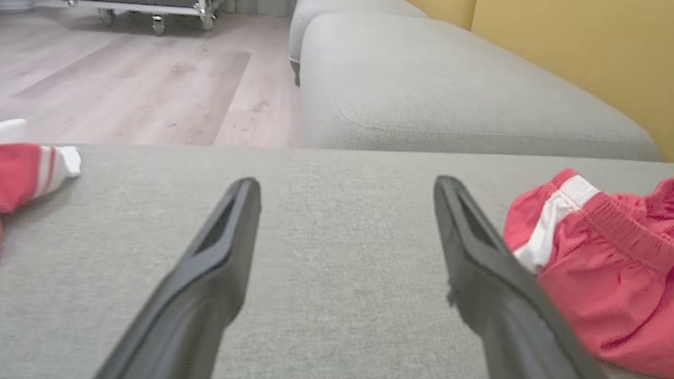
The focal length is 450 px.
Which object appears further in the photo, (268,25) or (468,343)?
(268,25)

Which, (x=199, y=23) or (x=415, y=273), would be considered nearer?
(x=415, y=273)

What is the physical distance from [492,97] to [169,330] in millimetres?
739

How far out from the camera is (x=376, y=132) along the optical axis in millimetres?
648

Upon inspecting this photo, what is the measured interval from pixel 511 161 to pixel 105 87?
1.612m

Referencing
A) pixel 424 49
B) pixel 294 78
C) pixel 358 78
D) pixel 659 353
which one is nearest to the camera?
pixel 659 353

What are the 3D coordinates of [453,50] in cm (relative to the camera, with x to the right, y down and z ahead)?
(26.7, -31.8, 99.6)

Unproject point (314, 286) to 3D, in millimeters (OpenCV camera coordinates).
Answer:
(-13, 56, 266)

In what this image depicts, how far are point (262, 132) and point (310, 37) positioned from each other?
33.3cm

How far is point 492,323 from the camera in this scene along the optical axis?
7.7cm

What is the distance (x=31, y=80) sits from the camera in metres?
1.635

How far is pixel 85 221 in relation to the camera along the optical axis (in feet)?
1.013

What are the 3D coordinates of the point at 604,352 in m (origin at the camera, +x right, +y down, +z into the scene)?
(0.134, 0.082, 0.225)

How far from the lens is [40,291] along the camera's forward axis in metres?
0.249

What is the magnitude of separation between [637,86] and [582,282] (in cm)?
76.7

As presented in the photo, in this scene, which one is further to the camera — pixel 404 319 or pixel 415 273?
pixel 415 273

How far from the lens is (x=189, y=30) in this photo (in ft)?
8.612

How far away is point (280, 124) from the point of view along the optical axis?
148.4 cm

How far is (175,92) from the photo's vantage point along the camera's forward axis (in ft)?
5.443

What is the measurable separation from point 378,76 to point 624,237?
611 mm

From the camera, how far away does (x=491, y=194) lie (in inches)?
15.09

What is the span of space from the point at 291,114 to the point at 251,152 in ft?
3.854

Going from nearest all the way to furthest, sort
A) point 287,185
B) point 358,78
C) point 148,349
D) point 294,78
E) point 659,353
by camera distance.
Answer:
1. point 148,349
2. point 659,353
3. point 287,185
4. point 358,78
5. point 294,78
